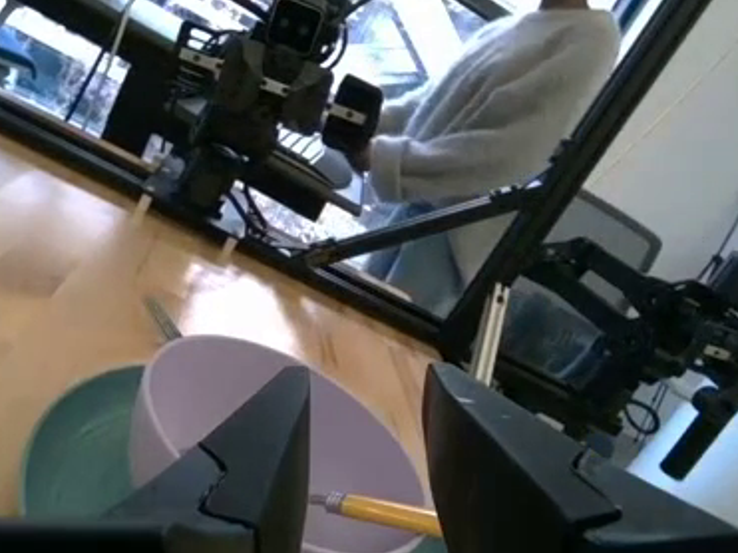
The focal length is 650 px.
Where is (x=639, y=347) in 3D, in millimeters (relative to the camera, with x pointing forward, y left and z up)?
(891, -352, -93)

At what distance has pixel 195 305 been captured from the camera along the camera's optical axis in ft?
1.827

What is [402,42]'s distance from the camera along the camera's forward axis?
339.3 cm

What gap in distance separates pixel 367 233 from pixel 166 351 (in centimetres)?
49.7

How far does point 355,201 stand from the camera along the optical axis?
3.550 ft

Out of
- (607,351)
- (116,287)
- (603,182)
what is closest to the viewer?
(116,287)

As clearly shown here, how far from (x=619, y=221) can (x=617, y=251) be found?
95 mm

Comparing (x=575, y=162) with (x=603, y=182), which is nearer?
(x=575, y=162)

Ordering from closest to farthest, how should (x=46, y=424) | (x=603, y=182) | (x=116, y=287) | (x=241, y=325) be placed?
(x=46, y=424)
(x=116, y=287)
(x=241, y=325)
(x=603, y=182)

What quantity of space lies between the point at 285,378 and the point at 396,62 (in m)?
3.518

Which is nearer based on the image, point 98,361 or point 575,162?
point 98,361

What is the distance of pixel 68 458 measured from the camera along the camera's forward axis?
0.962ft

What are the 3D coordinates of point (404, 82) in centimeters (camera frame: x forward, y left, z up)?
(345.4, -17.7, 102.5)

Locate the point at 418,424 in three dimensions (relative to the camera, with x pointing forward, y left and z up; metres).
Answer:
(0.601, -0.044, -0.136)

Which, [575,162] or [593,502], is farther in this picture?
[575,162]

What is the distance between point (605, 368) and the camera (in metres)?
0.912

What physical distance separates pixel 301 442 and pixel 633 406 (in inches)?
39.30

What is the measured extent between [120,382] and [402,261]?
1.920 feet

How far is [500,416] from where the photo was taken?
0.086 m

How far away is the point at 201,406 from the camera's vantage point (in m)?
0.339

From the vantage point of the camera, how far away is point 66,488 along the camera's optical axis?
27.7cm

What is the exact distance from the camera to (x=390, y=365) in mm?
696

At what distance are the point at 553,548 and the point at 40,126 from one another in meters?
0.795
